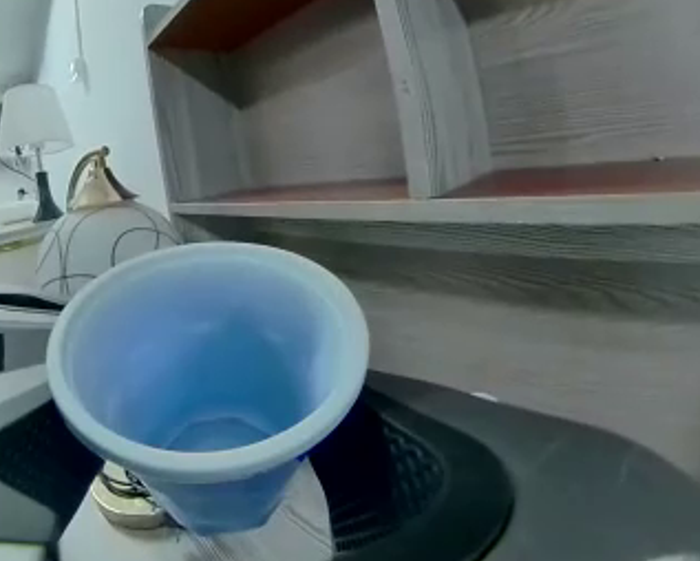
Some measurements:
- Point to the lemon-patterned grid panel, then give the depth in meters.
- I'd need a view that shows the lemon-patterned grid panel, and this one doesn't.
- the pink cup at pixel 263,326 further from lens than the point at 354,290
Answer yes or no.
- I can't see the pink cup here.
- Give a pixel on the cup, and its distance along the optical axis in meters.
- 208,369, 0.10 m
